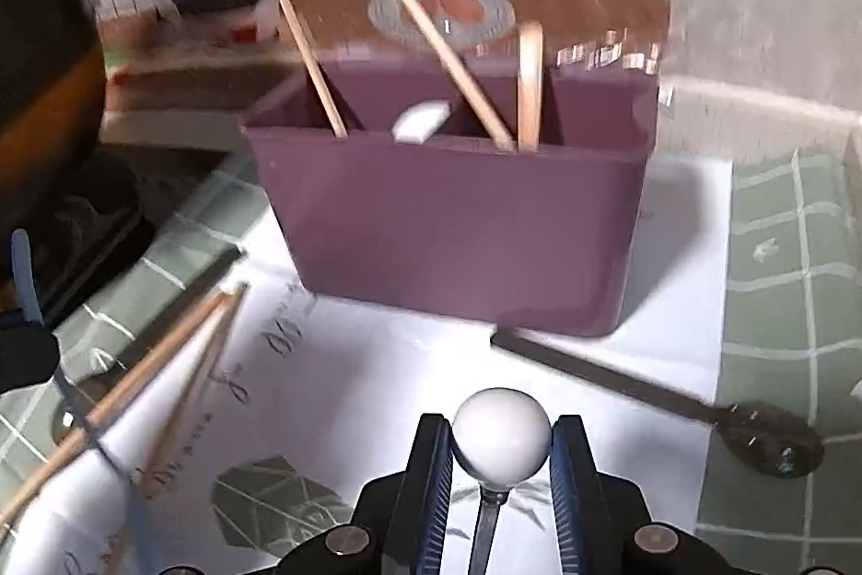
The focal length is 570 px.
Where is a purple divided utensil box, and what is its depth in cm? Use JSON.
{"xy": [449, 227], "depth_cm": 24.6}
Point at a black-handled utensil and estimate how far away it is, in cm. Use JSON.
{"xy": [772, 439], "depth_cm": 22.4}
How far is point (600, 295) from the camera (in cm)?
25.3
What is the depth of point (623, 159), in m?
0.20
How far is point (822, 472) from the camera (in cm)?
20.6
